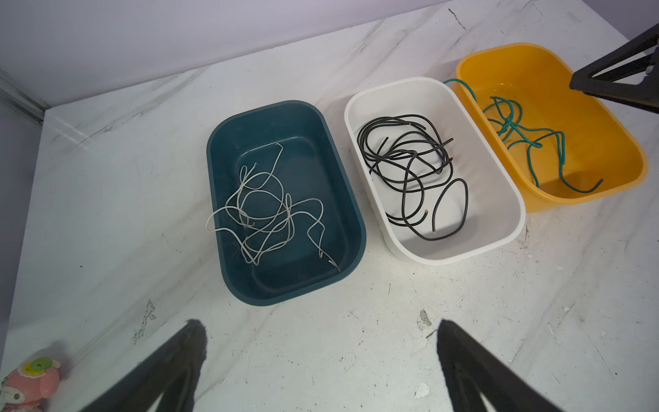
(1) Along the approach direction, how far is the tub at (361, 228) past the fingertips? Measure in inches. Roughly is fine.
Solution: Roughly 6 inches.
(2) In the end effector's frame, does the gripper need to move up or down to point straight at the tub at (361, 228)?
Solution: Down.
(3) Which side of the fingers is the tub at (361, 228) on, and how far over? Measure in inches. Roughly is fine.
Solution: Right by 2 inches.
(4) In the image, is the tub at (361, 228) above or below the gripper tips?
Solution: Above.
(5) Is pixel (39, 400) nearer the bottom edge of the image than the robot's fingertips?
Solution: Yes.
